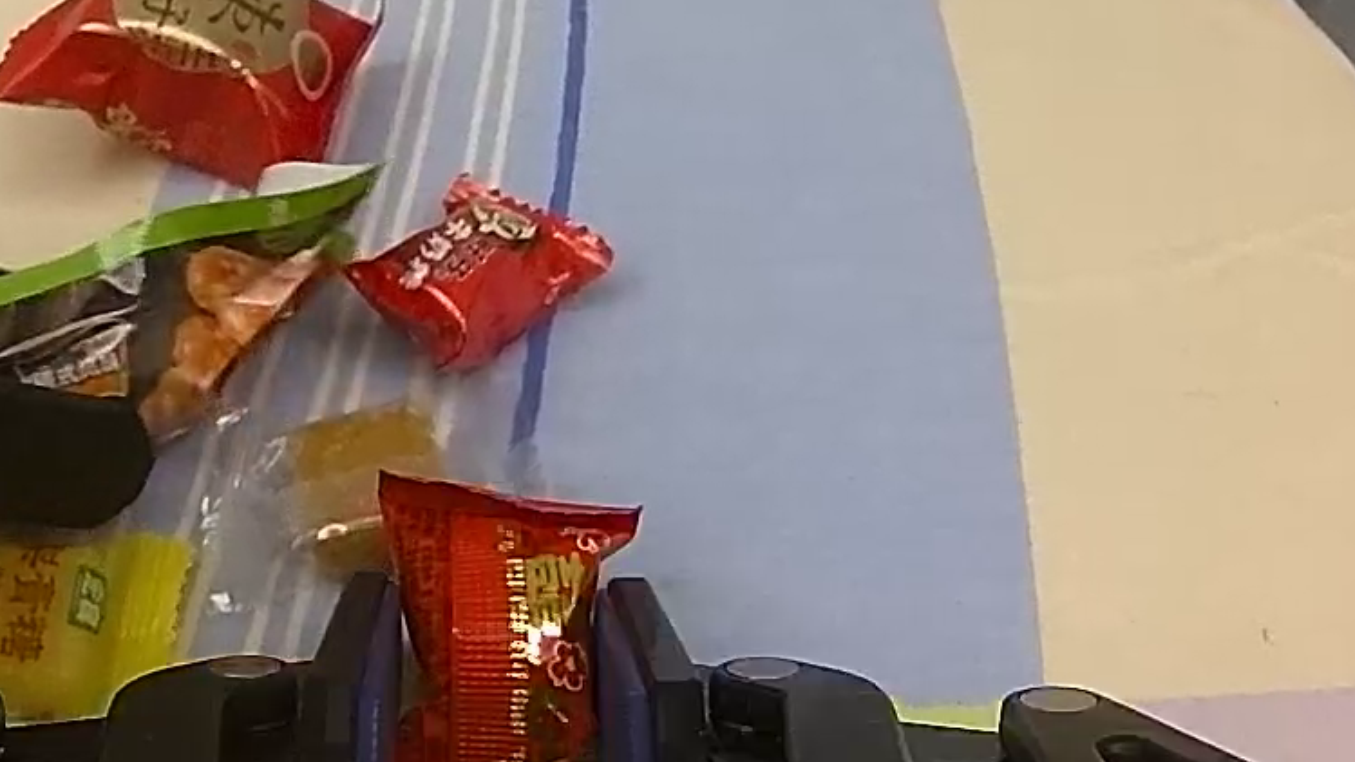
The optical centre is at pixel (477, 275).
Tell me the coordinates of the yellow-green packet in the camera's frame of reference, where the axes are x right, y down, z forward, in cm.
(-6.3, 4.2, 17.3)
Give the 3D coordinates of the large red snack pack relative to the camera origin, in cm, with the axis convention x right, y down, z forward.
(-5.4, -3.8, 22.9)
